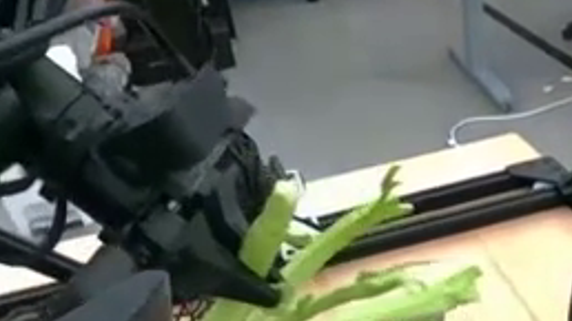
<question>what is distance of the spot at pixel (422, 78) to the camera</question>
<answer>10.5 ft</answer>
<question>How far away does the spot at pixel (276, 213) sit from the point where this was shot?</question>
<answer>1.3 ft</answer>
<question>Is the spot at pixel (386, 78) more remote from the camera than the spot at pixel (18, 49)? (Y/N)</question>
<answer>Y</answer>
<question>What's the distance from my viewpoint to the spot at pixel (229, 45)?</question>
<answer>12.7 ft</answer>
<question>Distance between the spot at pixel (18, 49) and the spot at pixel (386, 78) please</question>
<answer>9.9 ft</answer>
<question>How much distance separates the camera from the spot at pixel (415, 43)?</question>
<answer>11.8 ft</answer>
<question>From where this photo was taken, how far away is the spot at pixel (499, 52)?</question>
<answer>10.9 ft</answer>
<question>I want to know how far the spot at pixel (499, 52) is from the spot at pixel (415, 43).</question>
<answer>1.5 ft</answer>
